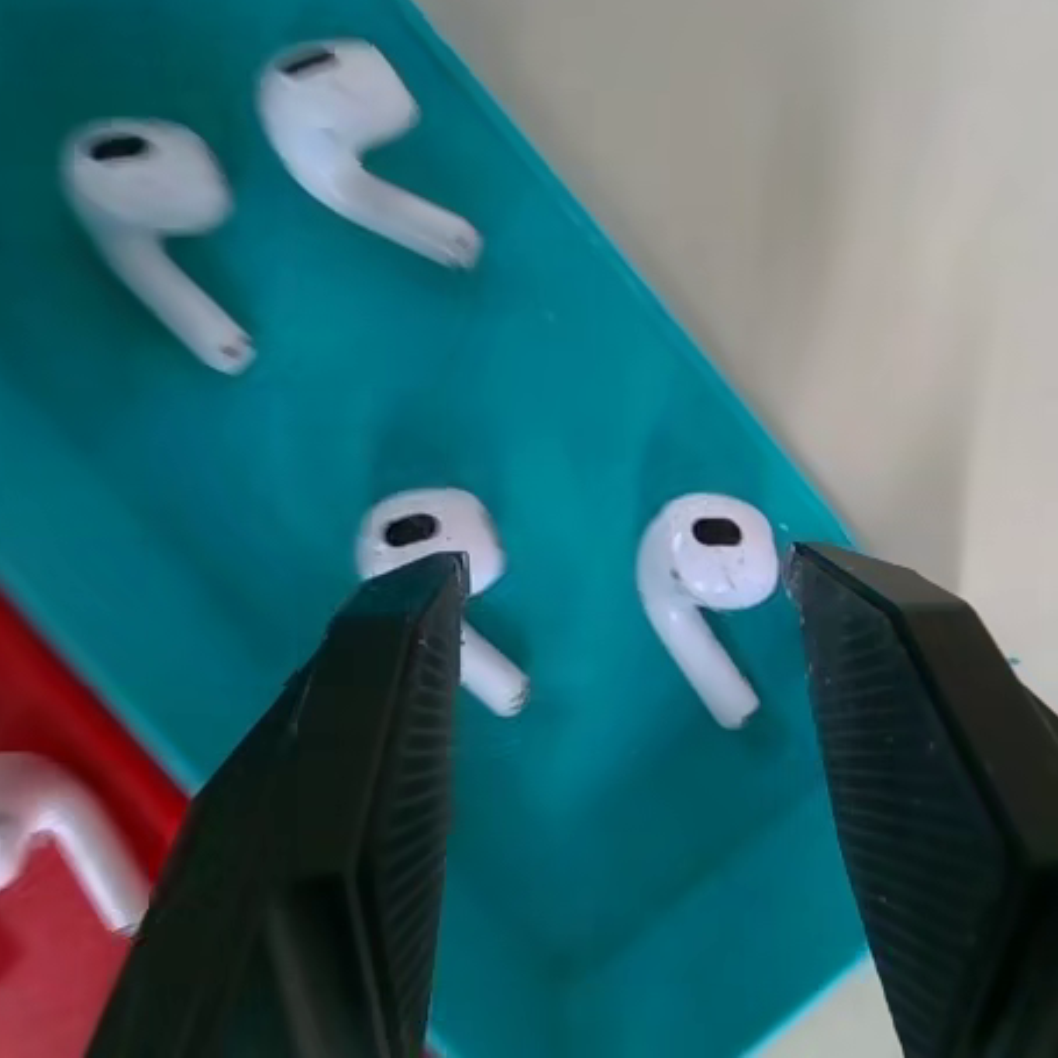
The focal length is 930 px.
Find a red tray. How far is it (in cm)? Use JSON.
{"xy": [40, 954], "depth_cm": 12.8}
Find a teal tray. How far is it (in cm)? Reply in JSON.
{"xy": [649, 901], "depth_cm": 13.3}
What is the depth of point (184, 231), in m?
0.119
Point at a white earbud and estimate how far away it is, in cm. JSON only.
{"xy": [333, 98], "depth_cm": 11.1}
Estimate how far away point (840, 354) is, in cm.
13.3
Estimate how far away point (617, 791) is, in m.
0.133
